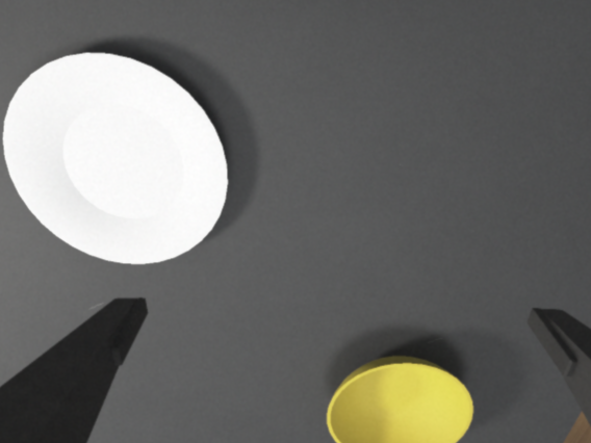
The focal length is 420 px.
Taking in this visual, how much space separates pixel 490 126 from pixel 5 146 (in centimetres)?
35.8

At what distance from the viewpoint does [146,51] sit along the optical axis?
0.963ft

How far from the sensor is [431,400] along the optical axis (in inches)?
16.83

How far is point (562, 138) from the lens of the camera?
1.024 feet

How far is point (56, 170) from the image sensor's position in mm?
328

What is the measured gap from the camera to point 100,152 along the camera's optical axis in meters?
0.323

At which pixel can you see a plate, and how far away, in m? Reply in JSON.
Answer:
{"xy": [114, 158], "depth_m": 0.325}

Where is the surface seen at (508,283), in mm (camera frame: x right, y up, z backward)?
(190, -55, -371)

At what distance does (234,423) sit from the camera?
462 millimetres

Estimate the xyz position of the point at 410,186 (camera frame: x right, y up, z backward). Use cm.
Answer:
(9.2, 2.8, -33.3)

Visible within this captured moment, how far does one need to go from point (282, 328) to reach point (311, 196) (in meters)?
0.139

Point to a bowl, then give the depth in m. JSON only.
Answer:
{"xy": [399, 411], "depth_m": 0.441}

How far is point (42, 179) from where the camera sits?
1.071 ft

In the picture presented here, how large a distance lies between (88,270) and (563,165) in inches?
15.97

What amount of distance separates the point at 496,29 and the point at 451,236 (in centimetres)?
16.0

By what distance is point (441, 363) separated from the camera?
41.5 cm

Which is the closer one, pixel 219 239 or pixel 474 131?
pixel 474 131
